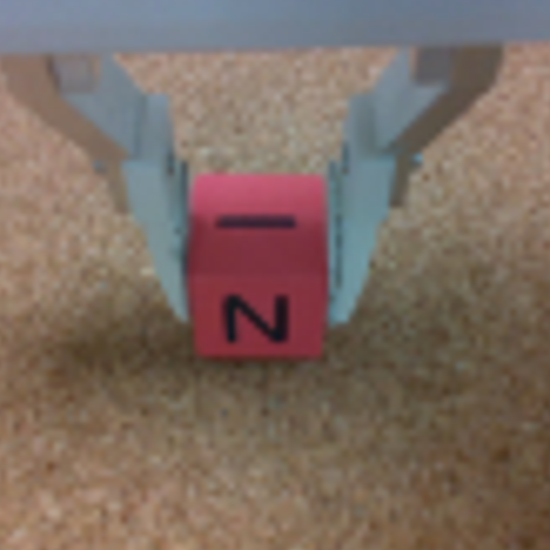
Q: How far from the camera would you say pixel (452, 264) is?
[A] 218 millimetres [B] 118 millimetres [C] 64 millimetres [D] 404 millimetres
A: [A]
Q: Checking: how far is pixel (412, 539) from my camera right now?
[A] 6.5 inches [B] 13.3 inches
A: [A]
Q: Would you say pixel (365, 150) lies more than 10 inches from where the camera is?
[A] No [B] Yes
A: [A]
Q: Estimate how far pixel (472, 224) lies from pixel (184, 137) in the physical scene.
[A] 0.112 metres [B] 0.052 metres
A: [A]
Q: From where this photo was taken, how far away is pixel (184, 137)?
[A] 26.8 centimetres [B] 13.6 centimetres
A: [A]
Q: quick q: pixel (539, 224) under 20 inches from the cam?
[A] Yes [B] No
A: [A]
